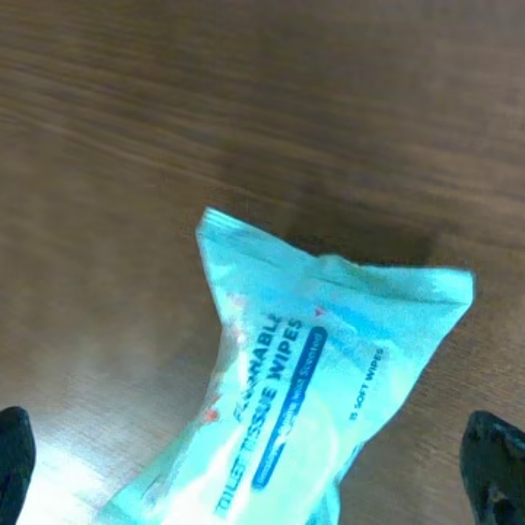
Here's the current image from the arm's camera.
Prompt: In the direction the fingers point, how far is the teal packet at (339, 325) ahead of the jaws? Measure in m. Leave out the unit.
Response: 0.042

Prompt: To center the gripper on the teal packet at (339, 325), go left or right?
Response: right

